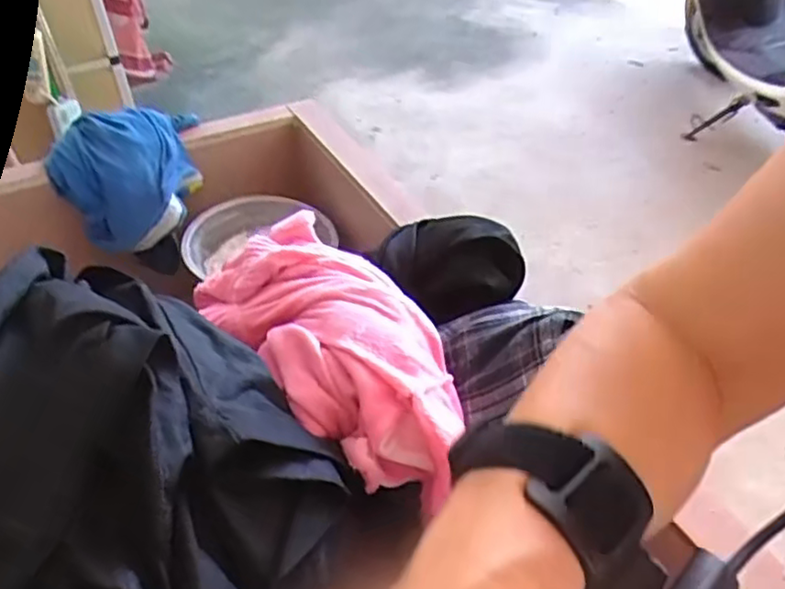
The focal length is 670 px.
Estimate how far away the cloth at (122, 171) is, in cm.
73.3
